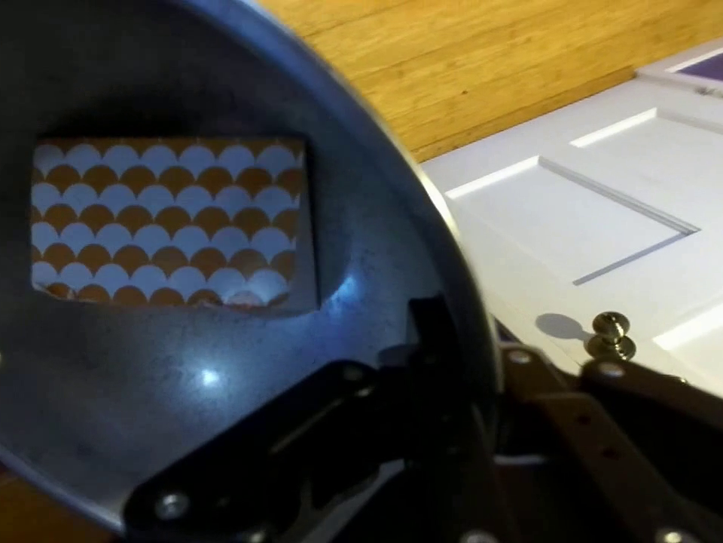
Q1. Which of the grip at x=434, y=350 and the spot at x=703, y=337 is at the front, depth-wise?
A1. the grip at x=434, y=350

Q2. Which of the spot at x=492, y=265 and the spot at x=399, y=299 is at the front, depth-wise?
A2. the spot at x=399, y=299

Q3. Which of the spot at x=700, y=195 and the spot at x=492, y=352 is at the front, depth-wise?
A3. the spot at x=492, y=352

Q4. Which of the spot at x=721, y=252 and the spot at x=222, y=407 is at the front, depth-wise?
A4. the spot at x=222, y=407

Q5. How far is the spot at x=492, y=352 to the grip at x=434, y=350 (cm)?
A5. 1.3 cm

